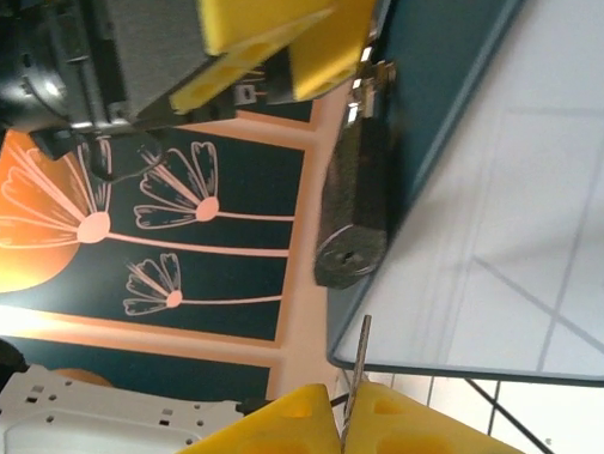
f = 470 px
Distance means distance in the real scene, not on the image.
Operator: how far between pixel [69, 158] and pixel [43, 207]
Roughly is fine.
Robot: Approx. 8 cm
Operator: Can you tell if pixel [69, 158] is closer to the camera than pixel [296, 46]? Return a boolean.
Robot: False
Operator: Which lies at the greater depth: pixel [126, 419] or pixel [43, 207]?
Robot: Pixel [43, 207]
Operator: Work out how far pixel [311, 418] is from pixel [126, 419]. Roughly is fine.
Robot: Approx. 38 cm
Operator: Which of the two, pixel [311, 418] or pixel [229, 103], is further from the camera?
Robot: Pixel [229, 103]
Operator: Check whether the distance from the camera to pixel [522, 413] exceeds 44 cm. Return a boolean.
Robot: False
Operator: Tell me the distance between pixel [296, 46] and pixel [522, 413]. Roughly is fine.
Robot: Approx. 22 cm
